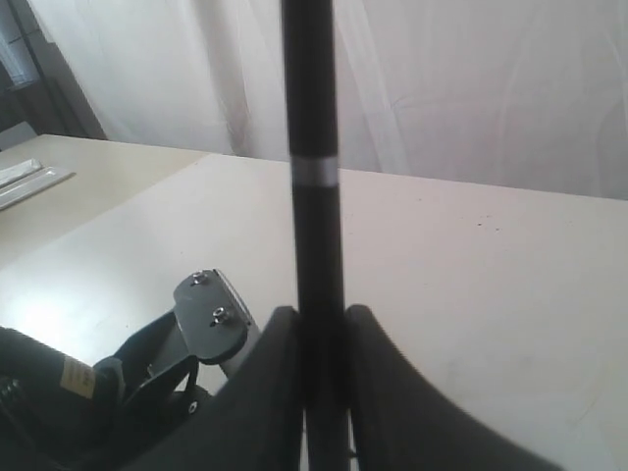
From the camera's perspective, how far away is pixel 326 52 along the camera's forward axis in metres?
0.086

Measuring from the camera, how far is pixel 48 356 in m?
0.204

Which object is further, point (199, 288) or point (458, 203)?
point (458, 203)

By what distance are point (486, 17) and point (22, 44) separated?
217.8 cm

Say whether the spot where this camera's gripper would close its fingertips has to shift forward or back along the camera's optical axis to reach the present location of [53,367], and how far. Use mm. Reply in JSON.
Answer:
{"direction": "forward", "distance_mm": 82}

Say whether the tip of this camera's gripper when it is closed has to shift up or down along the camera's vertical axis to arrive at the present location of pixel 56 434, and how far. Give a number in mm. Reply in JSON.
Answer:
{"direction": "down", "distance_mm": 54}

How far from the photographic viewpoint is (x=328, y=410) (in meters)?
0.101

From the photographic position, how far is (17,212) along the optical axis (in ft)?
3.770

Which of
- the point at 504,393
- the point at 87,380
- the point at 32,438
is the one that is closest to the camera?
the point at 32,438

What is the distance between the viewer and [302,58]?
8.5cm

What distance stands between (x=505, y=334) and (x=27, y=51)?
2330mm

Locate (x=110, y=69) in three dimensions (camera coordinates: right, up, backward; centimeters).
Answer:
(-64.1, 45.9, -153.9)

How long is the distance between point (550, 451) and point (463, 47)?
1.584ft

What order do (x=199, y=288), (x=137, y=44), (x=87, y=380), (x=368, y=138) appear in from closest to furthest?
(x=87, y=380)
(x=199, y=288)
(x=368, y=138)
(x=137, y=44)

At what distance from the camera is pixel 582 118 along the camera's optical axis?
0.554 meters

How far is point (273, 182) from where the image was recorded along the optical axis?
0.801 m

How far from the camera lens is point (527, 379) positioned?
0.327m

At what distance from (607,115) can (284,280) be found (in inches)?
15.59

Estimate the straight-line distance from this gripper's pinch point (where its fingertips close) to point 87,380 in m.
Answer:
0.144

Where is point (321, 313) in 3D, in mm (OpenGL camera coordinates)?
(2, -20, -97)

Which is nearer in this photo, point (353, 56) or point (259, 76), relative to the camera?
point (353, 56)

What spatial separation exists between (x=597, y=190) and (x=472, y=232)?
20.5 centimetres

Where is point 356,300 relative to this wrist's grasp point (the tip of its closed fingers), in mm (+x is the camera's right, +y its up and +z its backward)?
(39, -47, -334)

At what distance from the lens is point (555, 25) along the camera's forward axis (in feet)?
1.716

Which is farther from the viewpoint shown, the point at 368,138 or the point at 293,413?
the point at 368,138

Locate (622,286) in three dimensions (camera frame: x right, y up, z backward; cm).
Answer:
(23.6, -5.5, -37.2)

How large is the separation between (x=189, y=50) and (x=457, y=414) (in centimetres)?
116.7
